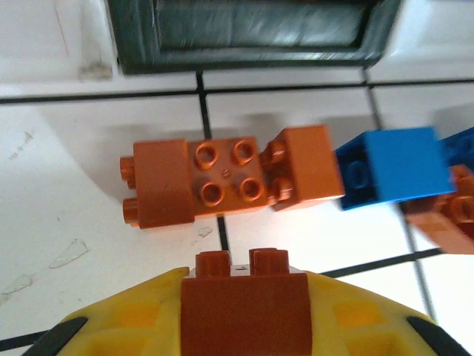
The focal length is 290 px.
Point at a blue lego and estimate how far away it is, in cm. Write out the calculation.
Position in the image: (386, 165)
Endpoints: (387, 129), (398, 201)
Span in the image = sqrt((398 - 387)^2 + (201 - 129)^2) = 73 px
Actual span ≈ 3.2 cm
Distance = focal length * actual span / span in the image = 290 * 3.2 / 73 = 12.7 cm
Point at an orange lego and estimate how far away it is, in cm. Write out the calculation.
Position in the image: (247, 309)
Endpoints: (181, 302), (309, 302)
Span in the image = 309 - 181 = 128 px
Actual span ≈ 3.1 cm
Distance = focal length * actual span / span in the image = 290 * 3.1 / 128 = 7.0 cm
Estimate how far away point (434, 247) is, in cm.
15.7
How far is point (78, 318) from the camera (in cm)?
6.3
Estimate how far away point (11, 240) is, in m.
0.118
